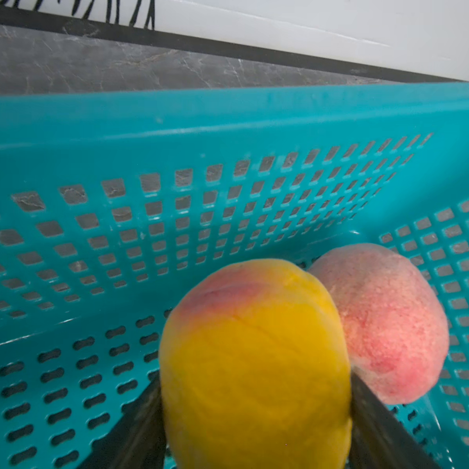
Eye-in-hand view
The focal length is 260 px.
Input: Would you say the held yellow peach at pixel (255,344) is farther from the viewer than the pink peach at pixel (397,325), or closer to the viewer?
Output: closer
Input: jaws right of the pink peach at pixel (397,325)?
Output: no
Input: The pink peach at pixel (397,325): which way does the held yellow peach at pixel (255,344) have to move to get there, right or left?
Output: right
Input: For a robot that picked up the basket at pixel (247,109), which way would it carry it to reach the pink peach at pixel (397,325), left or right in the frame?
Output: right
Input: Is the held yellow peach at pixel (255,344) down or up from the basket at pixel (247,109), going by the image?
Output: down
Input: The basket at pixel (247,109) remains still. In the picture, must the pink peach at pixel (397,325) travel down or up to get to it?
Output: up
